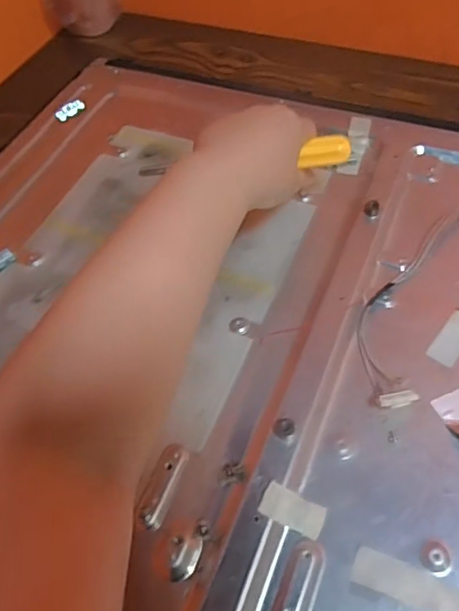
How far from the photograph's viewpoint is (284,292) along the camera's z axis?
408 millimetres

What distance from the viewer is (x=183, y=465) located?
0.342 m

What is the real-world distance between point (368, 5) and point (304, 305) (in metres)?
0.360

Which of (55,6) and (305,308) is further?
(55,6)

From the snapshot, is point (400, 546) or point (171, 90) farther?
point (171, 90)

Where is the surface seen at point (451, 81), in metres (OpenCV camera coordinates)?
(0.235, -0.237, 0.558)

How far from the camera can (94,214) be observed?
45.7 centimetres

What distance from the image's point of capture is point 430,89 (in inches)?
21.92

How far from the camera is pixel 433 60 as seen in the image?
0.567 m

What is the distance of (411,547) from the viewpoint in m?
0.306

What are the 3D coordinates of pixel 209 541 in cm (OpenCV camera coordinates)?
(-1.1, 13.3, 31.7)

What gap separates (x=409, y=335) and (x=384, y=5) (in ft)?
1.222

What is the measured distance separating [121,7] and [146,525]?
1.905ft

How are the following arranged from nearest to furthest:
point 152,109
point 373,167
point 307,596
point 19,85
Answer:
point 307,596
point 373,167
point 152,109
point 19,85

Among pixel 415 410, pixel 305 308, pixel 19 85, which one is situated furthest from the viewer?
pixel 19 85

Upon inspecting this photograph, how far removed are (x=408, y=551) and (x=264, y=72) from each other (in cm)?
48.3

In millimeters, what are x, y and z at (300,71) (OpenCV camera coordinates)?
(77, -256, 582)

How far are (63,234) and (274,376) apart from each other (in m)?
0.212

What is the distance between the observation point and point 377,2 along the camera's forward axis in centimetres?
54.5

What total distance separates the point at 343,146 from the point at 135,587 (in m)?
0.316

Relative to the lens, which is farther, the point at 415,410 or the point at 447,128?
the point at 447,128

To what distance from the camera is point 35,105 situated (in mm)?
572

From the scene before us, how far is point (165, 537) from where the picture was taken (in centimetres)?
32.4
